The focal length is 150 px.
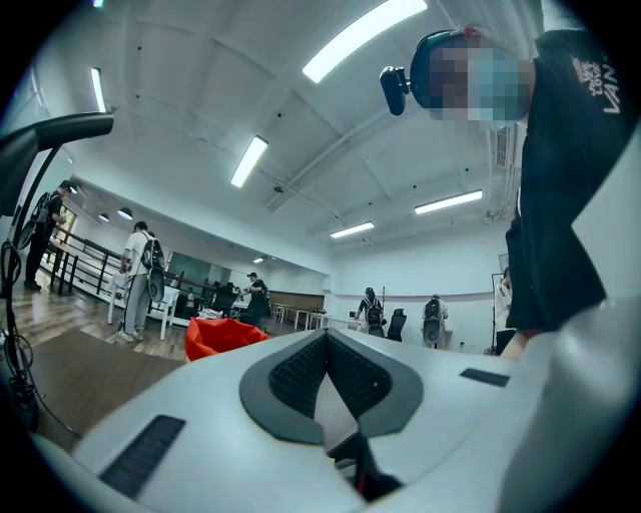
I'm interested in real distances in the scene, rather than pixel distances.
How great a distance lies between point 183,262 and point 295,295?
13.341ft

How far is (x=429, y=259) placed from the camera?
3279 millimetres

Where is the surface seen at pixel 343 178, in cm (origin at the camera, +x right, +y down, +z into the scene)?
(45.1, -155.3, 291.6)

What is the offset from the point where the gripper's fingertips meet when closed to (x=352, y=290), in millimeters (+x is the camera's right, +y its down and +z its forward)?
(950, 1069, 4454)

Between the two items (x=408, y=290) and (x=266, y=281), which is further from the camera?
(x=266, y=281)

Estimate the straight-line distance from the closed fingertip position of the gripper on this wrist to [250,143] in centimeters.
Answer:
233.9

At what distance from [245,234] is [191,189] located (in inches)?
68.70

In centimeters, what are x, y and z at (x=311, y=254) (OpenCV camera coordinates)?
(-29.7, 3.3, 487.5)

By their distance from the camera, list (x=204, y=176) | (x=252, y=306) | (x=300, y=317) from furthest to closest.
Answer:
(x=300, y=317)
(x=204, y=176)
(x=252, y=306)

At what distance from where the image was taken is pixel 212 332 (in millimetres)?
285

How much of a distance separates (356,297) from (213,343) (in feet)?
14.697

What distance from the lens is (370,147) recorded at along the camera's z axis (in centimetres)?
216.9

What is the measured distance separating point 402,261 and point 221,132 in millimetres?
5038

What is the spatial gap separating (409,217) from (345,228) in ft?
5.325

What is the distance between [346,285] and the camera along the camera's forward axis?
4776mm

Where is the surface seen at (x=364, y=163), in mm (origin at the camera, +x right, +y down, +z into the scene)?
(793, -1670, 2501)

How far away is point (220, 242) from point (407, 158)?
558.4cm

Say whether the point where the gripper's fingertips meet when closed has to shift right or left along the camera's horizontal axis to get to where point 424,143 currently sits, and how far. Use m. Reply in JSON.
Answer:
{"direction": "right", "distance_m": 1.655}

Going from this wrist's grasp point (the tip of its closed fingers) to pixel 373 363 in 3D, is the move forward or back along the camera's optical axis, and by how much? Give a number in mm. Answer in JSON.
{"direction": "back", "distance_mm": 49}

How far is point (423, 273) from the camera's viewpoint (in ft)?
10.808

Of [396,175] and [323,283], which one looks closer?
[396,175]

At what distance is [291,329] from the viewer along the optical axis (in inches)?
179.60

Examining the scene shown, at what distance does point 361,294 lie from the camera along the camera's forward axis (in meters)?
4.309

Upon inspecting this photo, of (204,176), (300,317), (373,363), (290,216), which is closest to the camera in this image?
(373,363)

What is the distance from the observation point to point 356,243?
4.934m

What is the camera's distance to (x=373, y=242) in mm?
4415

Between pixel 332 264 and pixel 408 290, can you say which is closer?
pixel 408 290
